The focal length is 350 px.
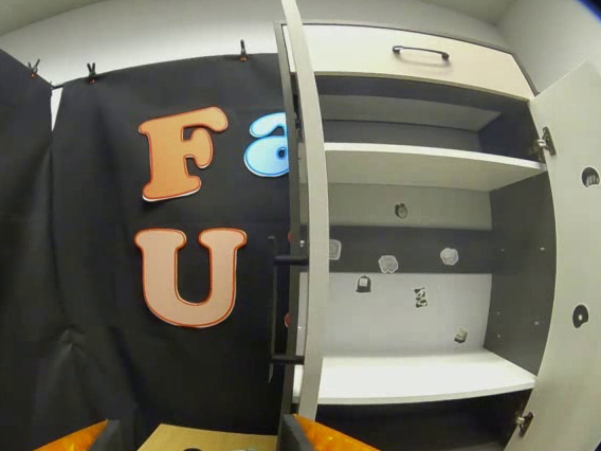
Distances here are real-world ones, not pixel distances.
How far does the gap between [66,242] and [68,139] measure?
41.3cm

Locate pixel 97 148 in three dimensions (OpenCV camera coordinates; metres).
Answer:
(-0.626, -0.306, 0.925)

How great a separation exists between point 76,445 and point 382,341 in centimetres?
81.6

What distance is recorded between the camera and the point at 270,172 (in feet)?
3.092

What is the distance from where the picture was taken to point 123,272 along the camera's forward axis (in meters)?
0.907

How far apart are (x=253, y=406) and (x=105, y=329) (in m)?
0.559

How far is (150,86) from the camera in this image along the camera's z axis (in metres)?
0.971

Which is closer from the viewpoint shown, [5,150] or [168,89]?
[5,150]

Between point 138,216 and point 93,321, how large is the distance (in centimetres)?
41.6

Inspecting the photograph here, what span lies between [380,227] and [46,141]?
110.9 centimetres

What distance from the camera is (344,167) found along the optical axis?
0.703m

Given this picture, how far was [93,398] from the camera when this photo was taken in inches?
32.23

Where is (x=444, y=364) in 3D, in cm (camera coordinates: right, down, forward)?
(35.2, 33.0, 66.4)

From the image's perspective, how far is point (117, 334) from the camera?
0.894 meters

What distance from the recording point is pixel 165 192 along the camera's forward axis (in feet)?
3.059

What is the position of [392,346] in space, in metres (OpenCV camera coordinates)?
(0.253, 0.336, 0.805)

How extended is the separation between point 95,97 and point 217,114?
453 mm

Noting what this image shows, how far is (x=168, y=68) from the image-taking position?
98.6 centimetres

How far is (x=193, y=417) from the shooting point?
2.929 ft
